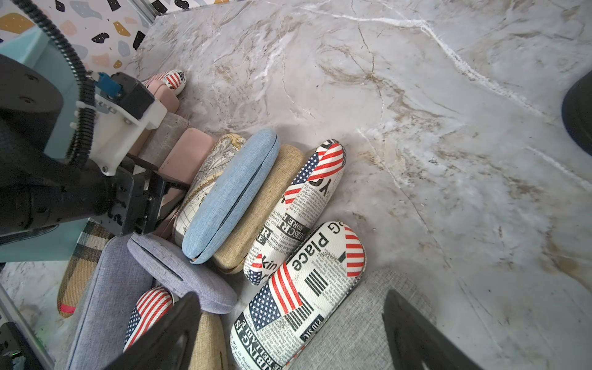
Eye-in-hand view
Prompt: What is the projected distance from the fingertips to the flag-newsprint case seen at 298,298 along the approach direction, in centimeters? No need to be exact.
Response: 6 cm.

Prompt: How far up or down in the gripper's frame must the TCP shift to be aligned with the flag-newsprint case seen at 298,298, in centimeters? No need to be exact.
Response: Down 8 cm.

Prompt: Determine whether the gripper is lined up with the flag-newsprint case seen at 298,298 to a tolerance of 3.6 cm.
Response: No.

